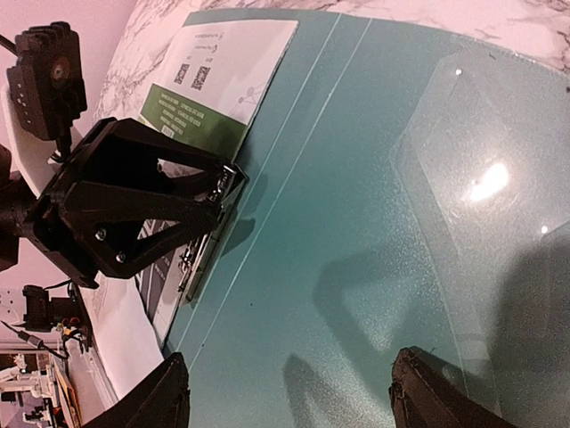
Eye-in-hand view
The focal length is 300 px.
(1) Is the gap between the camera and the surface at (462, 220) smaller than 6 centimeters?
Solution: no
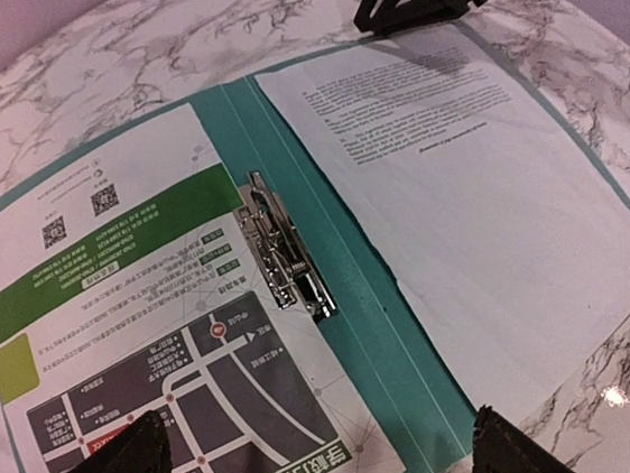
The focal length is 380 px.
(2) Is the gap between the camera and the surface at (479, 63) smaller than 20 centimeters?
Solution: no
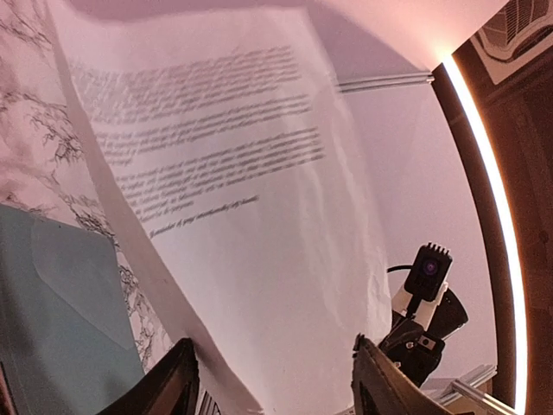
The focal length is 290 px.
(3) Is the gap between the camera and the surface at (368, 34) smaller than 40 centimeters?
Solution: no
